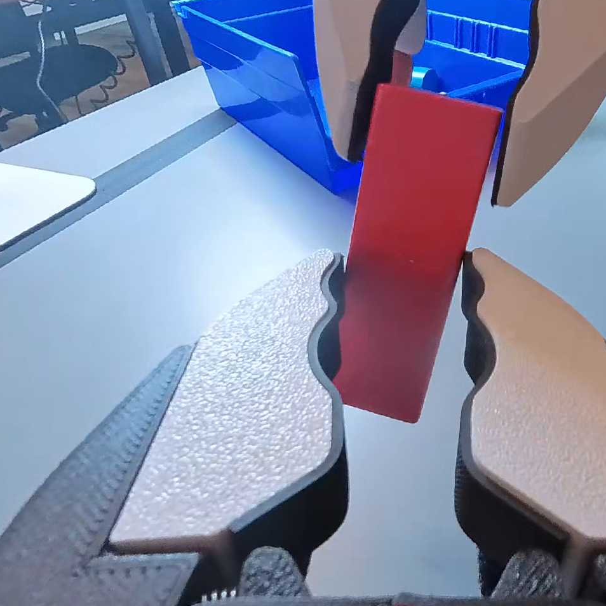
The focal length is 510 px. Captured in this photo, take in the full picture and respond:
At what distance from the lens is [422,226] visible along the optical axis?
0.123 meters

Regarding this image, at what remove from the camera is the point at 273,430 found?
0.079 metres

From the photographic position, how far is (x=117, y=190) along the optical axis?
0.456 m

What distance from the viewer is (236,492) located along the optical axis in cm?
7.2

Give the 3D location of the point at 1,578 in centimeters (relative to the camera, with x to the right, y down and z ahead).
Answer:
(-3.3, 3.1, 6.7)

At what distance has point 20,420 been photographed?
0.270 metres

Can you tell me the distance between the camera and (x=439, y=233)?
12.2 cm

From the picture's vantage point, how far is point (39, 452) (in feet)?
0.827

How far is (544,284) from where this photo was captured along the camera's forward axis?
0.877 ft

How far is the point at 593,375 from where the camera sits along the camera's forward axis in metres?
0.080
